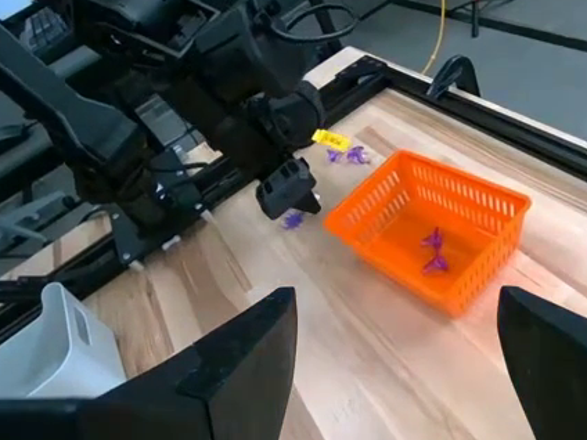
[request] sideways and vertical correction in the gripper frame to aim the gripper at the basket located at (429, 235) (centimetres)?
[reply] You'd move 5.5 cm right and 10.4 cm down.
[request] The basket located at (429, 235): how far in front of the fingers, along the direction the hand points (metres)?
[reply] Around 0.307 m to go.
